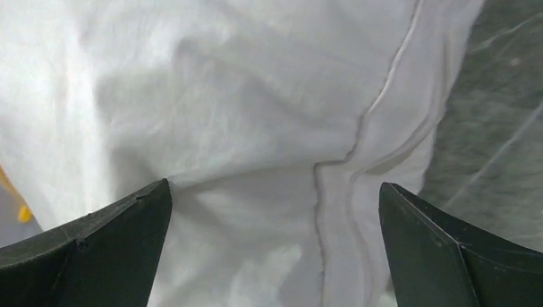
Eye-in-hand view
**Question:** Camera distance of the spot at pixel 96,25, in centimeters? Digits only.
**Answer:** 14.7

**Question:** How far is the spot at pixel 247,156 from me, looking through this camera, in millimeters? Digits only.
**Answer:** 146

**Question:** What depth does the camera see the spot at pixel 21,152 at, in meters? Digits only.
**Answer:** 0.180

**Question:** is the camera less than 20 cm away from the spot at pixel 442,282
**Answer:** yes

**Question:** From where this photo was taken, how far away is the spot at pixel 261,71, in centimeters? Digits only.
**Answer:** 14.3

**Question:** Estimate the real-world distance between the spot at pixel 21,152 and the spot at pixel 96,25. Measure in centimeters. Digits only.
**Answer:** 7.4

